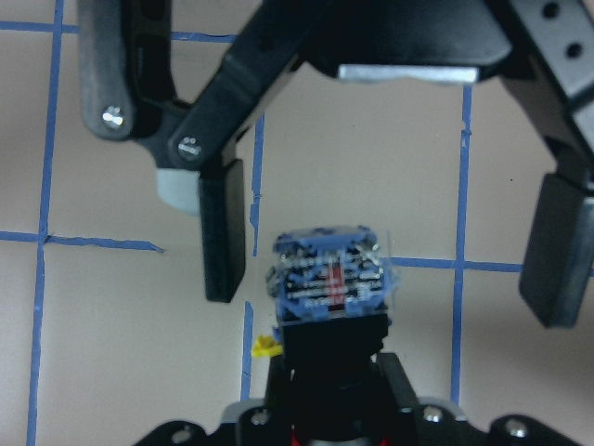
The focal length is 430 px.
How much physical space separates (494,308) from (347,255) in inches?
16.73

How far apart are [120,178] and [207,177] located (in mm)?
418

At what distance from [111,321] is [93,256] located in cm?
7.6

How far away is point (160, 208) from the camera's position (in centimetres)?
49.3

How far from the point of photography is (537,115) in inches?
4.30

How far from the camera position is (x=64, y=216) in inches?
19.31

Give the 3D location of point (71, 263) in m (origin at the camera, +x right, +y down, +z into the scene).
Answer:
(-0.259, 0.044, 0.490)

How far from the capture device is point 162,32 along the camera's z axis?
0.390 feet

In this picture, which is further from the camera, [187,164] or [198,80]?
[198,80]

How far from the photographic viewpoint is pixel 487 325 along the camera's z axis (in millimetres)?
497

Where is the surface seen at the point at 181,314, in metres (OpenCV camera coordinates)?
(-0.135, 0.102, 0.491)

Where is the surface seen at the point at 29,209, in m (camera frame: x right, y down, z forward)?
(-0.308, -0.017, 0.490)

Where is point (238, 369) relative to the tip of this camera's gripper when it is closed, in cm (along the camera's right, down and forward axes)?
(-8.2, 10.7, 33.0)

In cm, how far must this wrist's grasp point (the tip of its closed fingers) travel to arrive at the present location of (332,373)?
2.6

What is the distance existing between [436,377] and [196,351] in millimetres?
277

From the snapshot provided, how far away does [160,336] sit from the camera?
490 millimetres

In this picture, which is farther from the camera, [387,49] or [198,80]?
[198,80]

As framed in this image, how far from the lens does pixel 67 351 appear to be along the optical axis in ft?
1.599

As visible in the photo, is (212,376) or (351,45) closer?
(351,45)

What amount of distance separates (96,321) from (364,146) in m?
0.366

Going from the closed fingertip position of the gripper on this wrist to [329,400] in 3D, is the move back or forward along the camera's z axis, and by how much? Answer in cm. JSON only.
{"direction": "back", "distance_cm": 2.6}

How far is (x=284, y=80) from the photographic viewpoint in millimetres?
107

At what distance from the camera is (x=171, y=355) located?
1.606ft

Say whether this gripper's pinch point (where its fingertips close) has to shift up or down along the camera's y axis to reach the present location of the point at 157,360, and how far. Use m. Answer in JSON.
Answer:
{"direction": "down", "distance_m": 0.096}

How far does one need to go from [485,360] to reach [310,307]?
1.444ft
